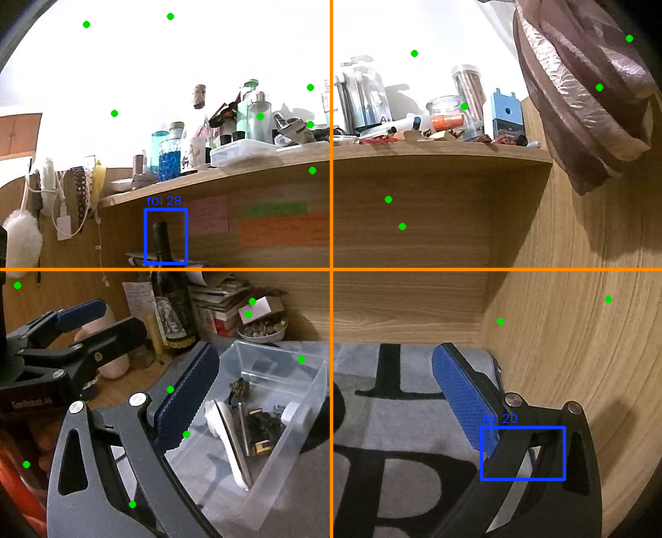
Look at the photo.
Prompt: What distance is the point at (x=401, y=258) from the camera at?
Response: 0.472 m

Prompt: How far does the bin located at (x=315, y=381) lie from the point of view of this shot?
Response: 0.304 m

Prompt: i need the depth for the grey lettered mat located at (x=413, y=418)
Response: 0.301 m

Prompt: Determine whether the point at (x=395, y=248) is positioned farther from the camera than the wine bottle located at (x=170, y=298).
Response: Yep

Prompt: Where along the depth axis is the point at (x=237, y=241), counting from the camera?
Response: 0.547 m

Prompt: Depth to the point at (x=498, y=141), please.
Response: 0.199 m

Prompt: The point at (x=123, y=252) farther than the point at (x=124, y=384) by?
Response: 0.093 m

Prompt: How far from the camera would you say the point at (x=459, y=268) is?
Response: 0.444 m

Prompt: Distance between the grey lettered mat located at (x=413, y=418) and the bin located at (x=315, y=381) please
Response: 0.153 m

